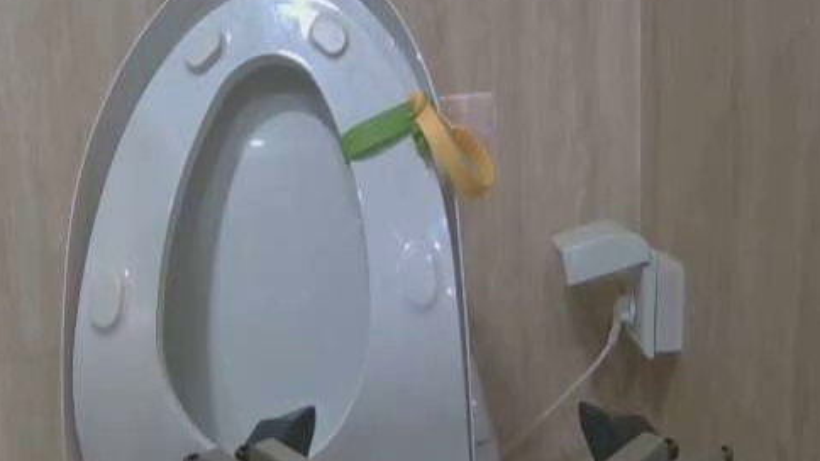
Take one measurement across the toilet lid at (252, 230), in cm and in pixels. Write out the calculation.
Real size: about 36.5 cm
Opposite edges: (68, 246), (453, 214)
Size in the image = sqrt((453 - 68)^2 + (246 - 214)^2) = 386 px
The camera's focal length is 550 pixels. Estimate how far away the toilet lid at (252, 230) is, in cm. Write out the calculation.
Distance from the camera = focal length * real size / size in the image = 550 * 36.5 / 386 = 52.0 cm
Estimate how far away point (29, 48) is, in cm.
81.6
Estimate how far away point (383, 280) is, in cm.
48.6
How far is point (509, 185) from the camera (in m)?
0.810
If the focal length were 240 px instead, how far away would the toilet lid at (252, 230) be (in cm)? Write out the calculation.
Distance from the camera = focal length * real size / size in the image = 240 * 36.5 / 386 = 22.7 cm
